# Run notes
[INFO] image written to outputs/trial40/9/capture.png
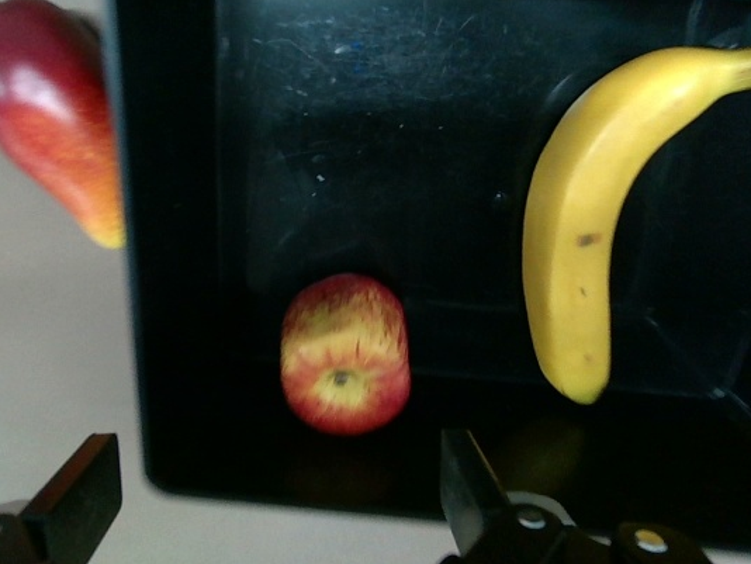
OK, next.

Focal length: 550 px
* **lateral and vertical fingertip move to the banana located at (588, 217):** right by 5.3 in, up by 2.5 in
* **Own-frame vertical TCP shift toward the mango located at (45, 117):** up
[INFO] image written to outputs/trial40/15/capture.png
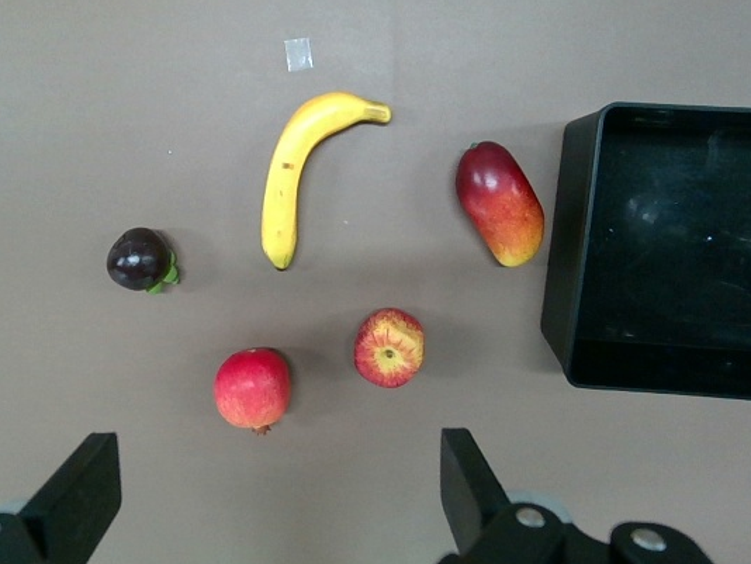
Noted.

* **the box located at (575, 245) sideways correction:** right by 9.1 in
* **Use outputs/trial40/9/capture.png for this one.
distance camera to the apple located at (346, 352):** 9.9 in
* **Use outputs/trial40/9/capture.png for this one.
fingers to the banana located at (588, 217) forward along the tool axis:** 3.5 in
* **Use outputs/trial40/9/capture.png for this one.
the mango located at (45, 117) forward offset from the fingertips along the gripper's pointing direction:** 3.0 in
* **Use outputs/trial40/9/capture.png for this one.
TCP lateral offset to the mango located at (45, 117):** left by 4.2 in
